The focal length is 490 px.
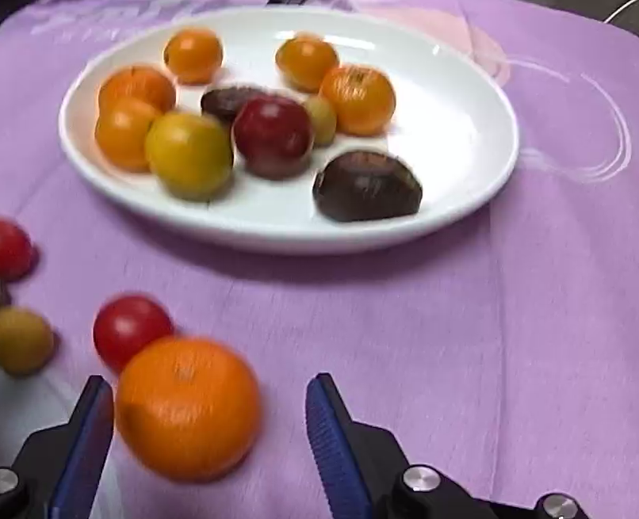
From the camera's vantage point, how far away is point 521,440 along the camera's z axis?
15.7cm

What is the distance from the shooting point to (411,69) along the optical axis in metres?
0.312

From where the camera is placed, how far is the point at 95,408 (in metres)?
0.096

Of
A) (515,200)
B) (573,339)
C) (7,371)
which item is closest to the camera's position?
(7,371)

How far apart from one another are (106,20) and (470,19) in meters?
0.337

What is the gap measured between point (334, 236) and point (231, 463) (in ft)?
0.277

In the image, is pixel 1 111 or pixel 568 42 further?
pixel 568 42

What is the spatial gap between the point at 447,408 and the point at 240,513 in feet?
0.264

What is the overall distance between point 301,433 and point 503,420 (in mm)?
74

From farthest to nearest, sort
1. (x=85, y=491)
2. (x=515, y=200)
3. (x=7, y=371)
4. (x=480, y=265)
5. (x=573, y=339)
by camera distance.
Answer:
(x=515, y=200), (x=480, y=265), (x=573, y=339), (x=7, y=371), (x=85, y=491)

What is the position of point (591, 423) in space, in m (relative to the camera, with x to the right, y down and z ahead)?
(0.108, 0.061, 0.160)

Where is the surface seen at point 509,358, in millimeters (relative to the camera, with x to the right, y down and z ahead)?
(77, 38, 181)

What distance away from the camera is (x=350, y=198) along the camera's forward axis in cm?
20.0

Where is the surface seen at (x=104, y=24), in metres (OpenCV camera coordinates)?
(-0.186, -0.217, 0.376)

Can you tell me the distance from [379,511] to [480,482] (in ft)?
0.300

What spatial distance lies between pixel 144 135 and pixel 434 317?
0.153 meters

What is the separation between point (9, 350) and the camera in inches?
5.78

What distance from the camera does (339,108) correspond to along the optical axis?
0.255 metres

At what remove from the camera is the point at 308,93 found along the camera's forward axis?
298mm

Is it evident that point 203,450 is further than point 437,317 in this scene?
No

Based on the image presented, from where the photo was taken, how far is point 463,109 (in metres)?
0.279

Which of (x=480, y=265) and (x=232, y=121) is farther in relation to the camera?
(x=232, y=121)

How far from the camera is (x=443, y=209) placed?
0.187 metres
